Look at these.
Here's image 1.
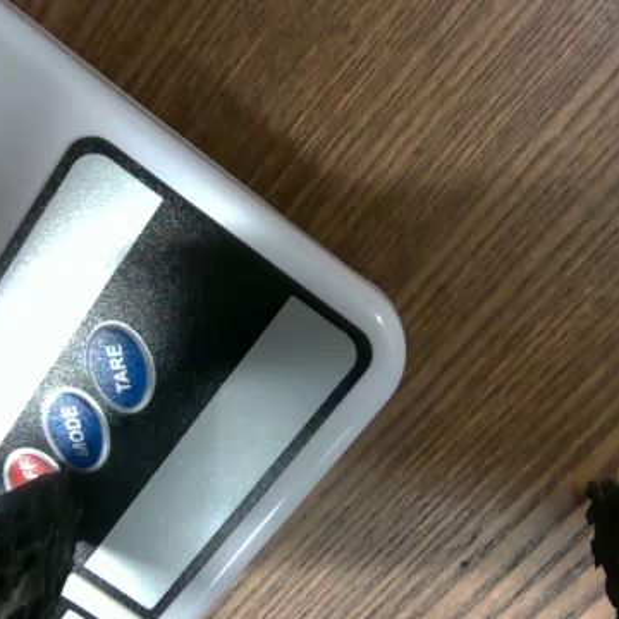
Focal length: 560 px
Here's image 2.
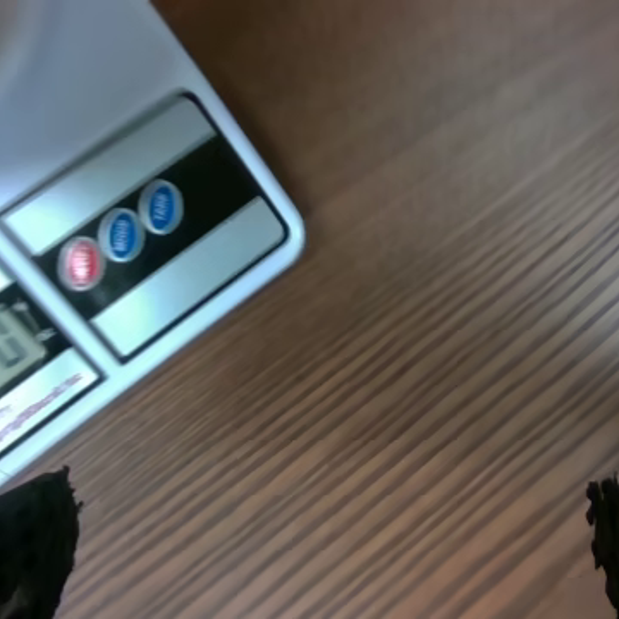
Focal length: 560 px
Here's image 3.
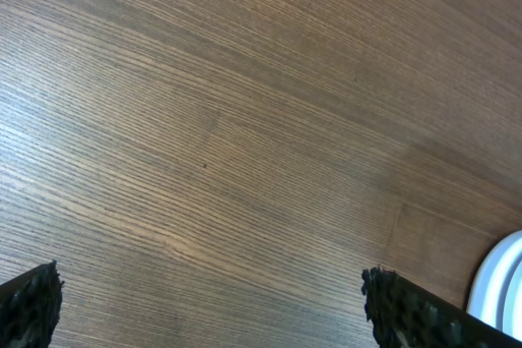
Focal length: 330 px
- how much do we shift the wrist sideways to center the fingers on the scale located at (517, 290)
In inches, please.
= 8.5 right
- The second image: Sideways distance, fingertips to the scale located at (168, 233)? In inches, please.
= 2.1 left
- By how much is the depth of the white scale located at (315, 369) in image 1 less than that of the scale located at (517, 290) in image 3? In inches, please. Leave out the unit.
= 5.9
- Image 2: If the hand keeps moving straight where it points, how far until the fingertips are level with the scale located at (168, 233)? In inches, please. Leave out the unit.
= 3.6
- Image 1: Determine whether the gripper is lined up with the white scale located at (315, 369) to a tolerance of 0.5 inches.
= No.
